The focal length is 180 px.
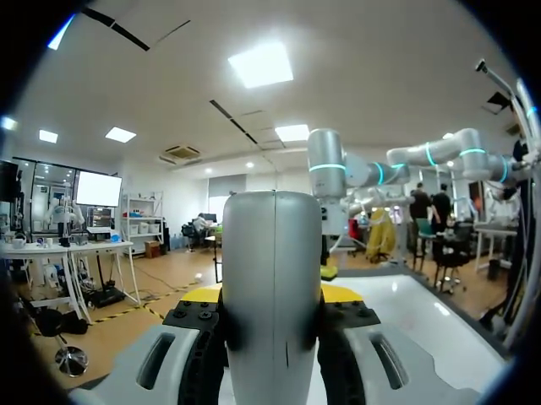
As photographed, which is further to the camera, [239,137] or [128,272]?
[239,137]

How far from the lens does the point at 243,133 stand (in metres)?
3.213

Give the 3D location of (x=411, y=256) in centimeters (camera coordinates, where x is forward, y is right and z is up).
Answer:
(199.8, 199.9, -69.4)

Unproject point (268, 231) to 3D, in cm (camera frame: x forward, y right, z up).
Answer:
(7.4, -0.3, -0.9)

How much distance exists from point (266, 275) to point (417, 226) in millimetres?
2797

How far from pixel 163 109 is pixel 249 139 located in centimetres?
190.5

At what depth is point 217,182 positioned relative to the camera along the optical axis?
563.1 cm

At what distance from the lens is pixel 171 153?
3.749 m

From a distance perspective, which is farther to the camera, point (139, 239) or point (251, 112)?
point (139, 239)

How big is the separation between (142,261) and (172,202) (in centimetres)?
212.8

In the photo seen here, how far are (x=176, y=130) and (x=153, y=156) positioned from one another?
1648 millimetres

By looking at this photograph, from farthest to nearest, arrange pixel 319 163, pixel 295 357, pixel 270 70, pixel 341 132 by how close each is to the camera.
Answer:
pixel 341 132 > pixel 270 70 > pixel 319 163 > pixel 295 357

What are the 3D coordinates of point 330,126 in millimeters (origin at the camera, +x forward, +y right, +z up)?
(2914, 1027, 1515)

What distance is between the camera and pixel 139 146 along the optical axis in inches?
117.28

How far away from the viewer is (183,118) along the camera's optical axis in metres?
2.390

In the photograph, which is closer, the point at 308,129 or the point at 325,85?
the point at 325,85

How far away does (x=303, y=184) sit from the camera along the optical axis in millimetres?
5074

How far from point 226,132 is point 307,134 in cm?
156.8

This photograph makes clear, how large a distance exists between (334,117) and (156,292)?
3793 millimetres

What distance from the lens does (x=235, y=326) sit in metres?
0.071

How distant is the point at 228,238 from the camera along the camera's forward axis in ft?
0.260

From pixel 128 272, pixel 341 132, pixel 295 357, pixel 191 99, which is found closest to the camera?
pixel 295 357

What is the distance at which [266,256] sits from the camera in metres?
0.072
